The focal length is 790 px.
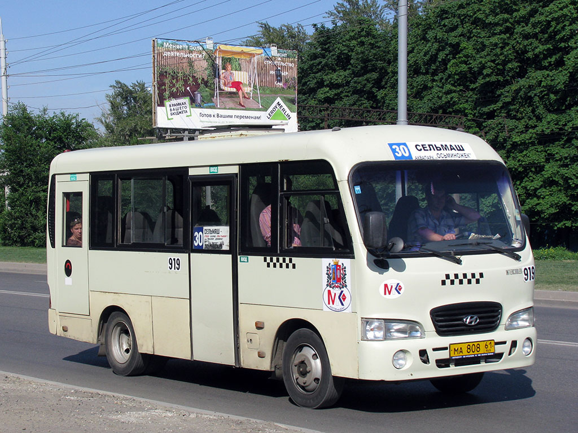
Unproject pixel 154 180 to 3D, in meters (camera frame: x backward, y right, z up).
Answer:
(-9.66, -1.64, 0.44)

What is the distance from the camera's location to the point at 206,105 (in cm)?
3575

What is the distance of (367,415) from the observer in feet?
24.5

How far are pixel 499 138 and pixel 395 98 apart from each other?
11845 millimetres

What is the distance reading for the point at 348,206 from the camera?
7254 mm

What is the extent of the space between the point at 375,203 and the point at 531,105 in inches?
1591

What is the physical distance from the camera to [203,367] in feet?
35.0

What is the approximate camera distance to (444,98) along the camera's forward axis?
49.8m

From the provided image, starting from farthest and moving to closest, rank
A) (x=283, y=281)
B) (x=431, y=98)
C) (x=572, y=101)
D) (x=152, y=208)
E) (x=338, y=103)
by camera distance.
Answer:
(x=338, y=103)
(x=431, y=98)
(x=572, y=101)
(x=152, y=208)
(x=283, y=281)

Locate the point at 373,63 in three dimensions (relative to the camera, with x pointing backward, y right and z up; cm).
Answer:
(-5894, 626, 1137)

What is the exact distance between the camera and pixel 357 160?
737cm

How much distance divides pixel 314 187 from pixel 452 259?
1.50 meters

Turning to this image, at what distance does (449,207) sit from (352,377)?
1.91 m

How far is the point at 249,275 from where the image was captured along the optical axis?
826 cm

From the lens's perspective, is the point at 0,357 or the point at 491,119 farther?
the point at 491,119

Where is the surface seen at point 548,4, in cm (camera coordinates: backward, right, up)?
(-4462, 1457, 1194)

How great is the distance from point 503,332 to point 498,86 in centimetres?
4218

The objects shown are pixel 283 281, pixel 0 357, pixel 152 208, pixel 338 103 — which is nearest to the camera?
pixel 283 281

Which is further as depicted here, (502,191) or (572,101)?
(572,101)

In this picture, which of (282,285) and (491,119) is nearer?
(282,285)

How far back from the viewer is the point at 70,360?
11305 millimetres

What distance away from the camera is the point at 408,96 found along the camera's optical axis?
173 ft

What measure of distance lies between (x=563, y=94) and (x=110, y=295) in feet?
125
